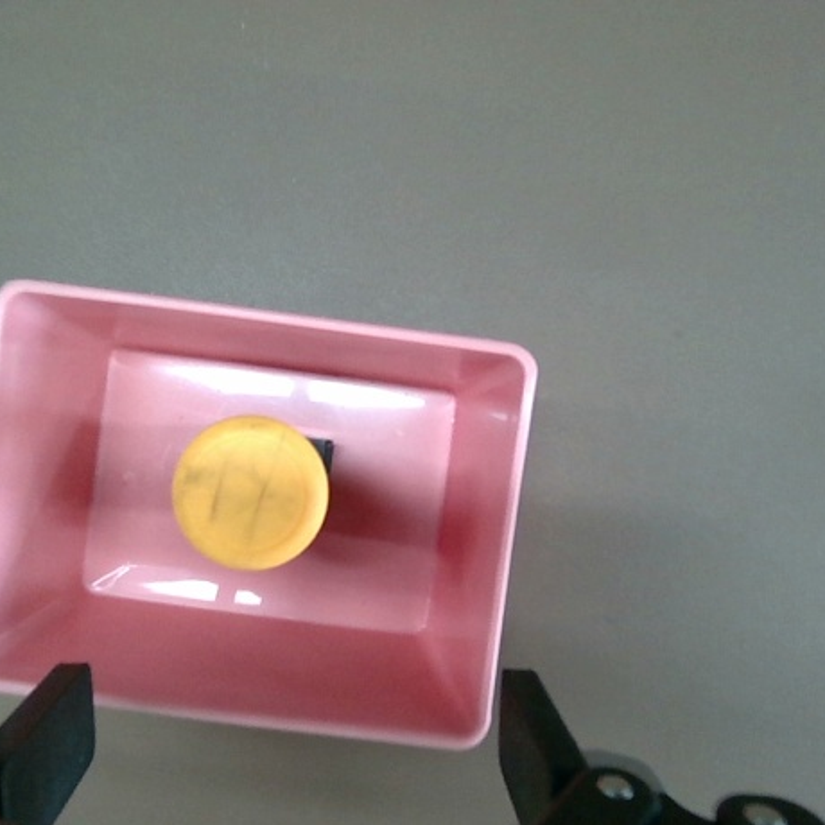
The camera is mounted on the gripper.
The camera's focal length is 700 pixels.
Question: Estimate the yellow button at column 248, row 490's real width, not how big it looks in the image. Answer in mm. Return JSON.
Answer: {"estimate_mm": 38}

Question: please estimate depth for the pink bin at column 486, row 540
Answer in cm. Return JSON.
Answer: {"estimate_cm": 19.6}

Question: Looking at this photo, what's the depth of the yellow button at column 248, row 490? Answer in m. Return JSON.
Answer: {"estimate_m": 0.169}

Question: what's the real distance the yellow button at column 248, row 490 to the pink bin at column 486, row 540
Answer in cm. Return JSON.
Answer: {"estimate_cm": 7.1}

